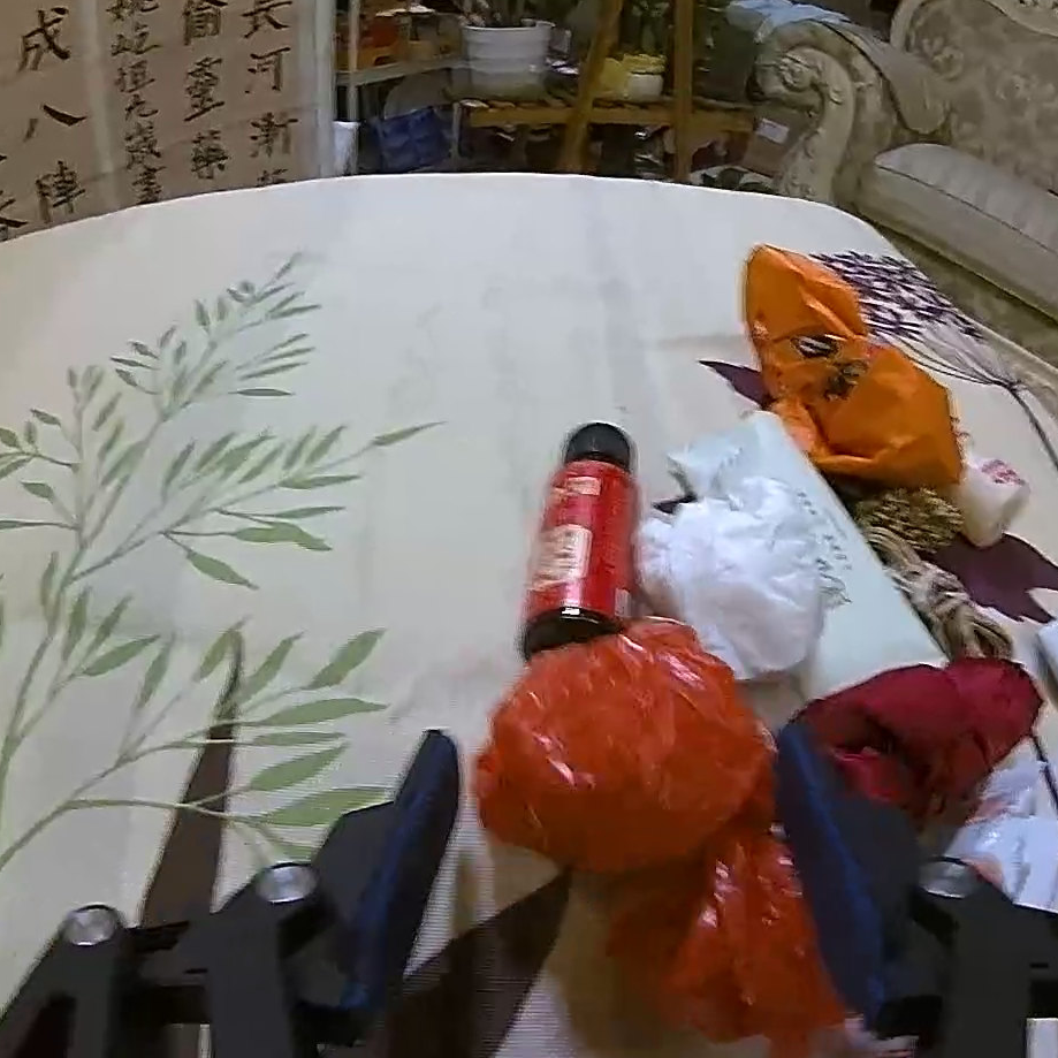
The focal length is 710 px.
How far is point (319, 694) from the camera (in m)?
0.14
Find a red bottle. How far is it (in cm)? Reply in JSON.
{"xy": [583, 547], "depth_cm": 15.2}
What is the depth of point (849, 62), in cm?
118.0
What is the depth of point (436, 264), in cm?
27.6
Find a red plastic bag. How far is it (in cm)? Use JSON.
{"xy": [628, 744], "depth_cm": 9.8}
